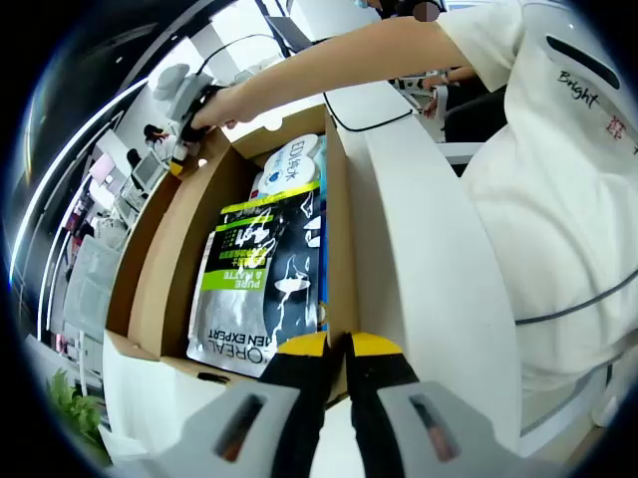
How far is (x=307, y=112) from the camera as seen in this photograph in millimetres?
228

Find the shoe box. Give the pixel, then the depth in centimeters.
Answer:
(179, 239), 17.6 centimeters

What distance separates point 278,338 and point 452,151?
1.412ft

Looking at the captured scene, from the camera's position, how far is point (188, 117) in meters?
0.20

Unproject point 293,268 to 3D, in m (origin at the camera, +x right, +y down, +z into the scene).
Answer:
(-0.028, 0.019, 0.148)

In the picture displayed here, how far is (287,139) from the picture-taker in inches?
10.21

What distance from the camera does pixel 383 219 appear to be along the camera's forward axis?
21.9 cm

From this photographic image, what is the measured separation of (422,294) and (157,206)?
1.295 feet

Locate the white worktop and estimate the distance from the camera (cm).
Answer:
(419, 249), 18.8 cm

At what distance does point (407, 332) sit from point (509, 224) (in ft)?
0.46

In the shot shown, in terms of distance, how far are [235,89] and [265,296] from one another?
24.7 centimetres

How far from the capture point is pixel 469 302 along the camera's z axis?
5.81 inches

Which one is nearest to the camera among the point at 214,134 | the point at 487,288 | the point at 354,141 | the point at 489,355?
the point at 489,355

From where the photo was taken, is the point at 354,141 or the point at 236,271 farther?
the point at 354,141

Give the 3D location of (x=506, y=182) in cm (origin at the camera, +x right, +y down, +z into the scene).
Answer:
(18.1, -6.2, 15.8)

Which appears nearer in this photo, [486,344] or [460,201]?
[486,344]

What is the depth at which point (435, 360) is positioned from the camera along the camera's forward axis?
13.4 cm

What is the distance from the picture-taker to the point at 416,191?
0.733ft

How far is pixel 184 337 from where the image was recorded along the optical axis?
0.462ft
